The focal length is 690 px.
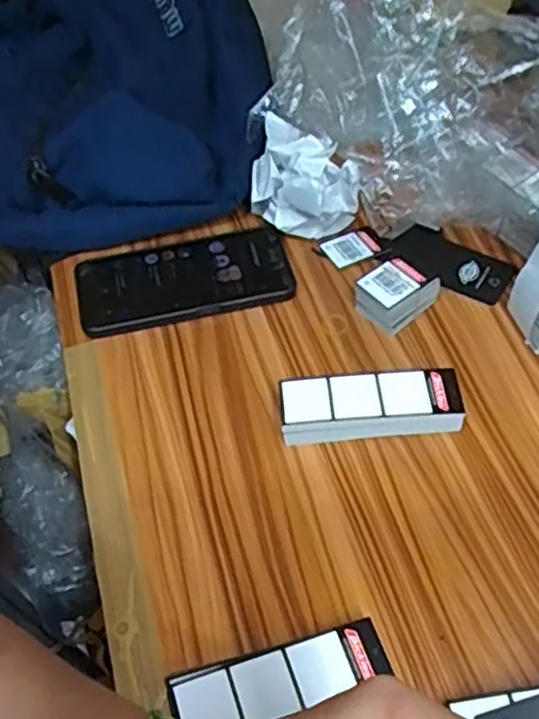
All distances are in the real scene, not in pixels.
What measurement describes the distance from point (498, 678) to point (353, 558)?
0.354 ft

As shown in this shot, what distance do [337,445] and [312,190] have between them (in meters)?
0.195

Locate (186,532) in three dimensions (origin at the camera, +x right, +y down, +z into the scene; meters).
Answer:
(-0.054, 0.114, 0.438)

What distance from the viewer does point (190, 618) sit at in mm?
403

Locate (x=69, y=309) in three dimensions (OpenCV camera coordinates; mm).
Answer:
(-162, -38, 557)

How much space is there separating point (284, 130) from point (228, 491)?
30.1 centimetres

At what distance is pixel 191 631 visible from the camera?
0.399 metres

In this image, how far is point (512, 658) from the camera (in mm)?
384

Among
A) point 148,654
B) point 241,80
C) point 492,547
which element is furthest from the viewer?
point 241,80

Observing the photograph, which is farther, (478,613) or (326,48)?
(326,48)

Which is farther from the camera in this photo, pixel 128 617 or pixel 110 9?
pixel 110 9

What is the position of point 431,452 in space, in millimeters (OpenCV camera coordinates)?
(110, 66, 474)

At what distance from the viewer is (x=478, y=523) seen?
0.442m

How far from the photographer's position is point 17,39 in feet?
2.419

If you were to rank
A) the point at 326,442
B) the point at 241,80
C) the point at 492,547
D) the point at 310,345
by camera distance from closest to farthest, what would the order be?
the point at 492,547
the point at 326,442
the point at 310,345
the point at 241,80

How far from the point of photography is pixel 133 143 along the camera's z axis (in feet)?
1.893

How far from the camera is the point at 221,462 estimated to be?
476 millimetres

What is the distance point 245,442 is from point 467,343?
7.37 inches

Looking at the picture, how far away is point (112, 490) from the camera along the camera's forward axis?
460mm

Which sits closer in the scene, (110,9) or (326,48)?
(326,48)

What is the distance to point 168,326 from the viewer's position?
547mm

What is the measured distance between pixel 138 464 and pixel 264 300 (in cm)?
17.1

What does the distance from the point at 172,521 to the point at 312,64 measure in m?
0.368
